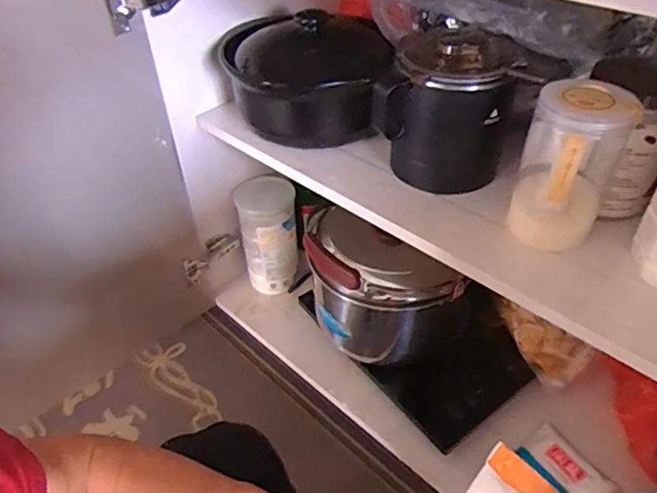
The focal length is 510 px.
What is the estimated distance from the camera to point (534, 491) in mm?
268

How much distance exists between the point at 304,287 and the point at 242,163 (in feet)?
0.820

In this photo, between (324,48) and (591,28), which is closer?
(591,28)

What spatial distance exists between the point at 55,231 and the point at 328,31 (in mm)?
583

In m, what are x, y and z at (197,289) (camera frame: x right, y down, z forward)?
(-0.239, 0.078, 0.932)

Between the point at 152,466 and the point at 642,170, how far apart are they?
51.0 cm

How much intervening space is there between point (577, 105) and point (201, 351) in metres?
0.779

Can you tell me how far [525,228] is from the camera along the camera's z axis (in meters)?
0.537

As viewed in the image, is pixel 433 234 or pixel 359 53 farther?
pixel 359 53

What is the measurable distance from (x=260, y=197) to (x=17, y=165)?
386 millimetres

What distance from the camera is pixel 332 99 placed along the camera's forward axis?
0.613 meters

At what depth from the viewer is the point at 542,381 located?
2.437 ft

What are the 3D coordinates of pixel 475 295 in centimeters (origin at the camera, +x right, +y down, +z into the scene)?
(23.8, 7.8, 82.8)

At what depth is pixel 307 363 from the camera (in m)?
0.848

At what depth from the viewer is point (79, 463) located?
34.6 centimetres

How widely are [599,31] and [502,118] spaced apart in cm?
18.0

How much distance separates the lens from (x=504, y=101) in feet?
1.751

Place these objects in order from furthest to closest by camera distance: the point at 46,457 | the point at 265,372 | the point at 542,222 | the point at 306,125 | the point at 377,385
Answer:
the point at 265,372, the point at 377,385, the point at 306,125, the point at 542,222, the point at 46,457

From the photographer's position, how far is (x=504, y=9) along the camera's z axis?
0.561 m

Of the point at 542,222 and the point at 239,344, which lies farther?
the point at 239,344

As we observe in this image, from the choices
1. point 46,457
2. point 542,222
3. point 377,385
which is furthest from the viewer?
point 377,385

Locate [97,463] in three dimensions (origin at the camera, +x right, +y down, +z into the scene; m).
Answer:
(-0.158, 0.148, 0.351)

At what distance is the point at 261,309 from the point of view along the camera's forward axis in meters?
0.935
